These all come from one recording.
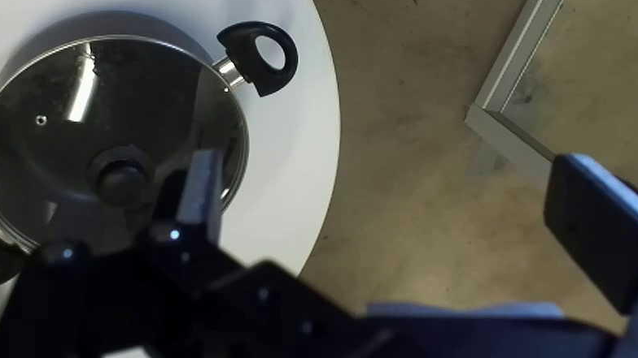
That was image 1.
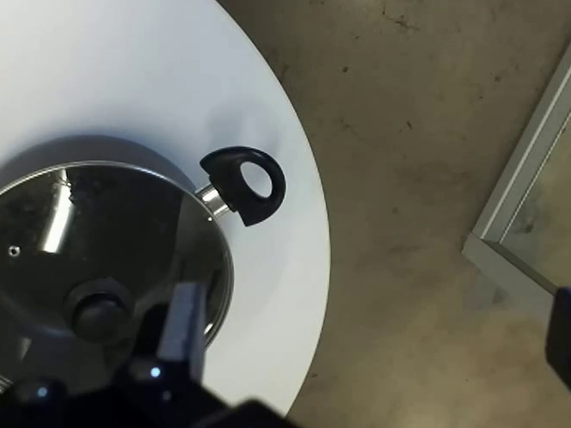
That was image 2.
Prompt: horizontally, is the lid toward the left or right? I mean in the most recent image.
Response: left

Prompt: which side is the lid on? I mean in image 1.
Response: left

